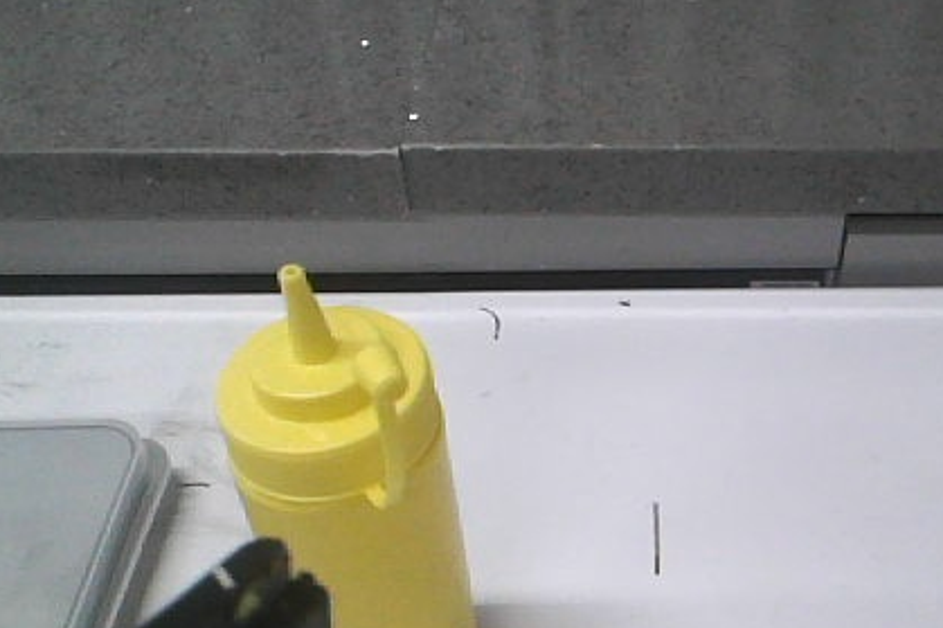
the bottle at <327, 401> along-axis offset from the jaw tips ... 6.7 inches
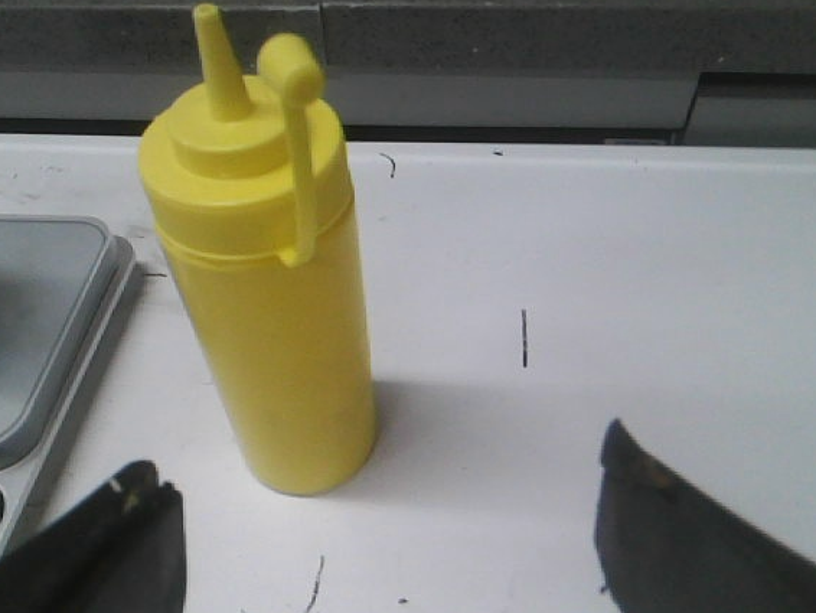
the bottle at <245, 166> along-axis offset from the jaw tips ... 3.6 inches
